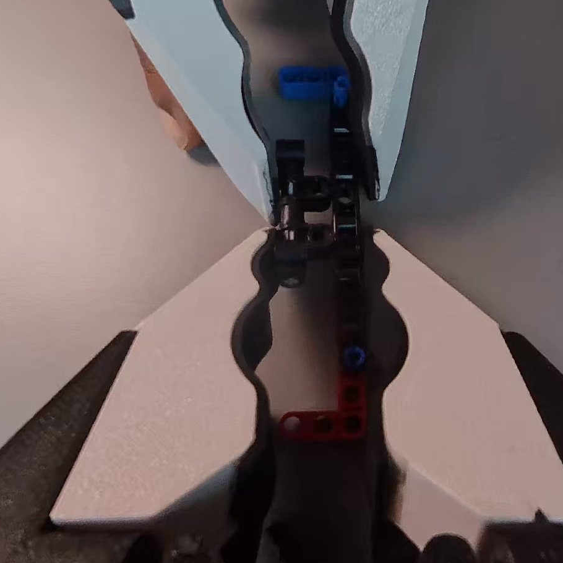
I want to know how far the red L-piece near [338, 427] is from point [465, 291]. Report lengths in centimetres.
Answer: It comes to 5.5 cm.
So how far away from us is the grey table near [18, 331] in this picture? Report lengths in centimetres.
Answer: I'd say 16.8 cm.
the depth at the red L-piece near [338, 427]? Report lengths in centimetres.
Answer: Approximately 13.5 cm.
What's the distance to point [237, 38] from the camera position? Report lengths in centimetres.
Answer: 12.1 cm, roughly.
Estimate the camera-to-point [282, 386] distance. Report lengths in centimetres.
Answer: Maybe 14.7 cm.
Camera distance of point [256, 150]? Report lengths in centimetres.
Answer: Its depth is about 13.1 cm.
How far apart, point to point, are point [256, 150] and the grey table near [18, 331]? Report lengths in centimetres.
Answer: About 9.9 cm apart.
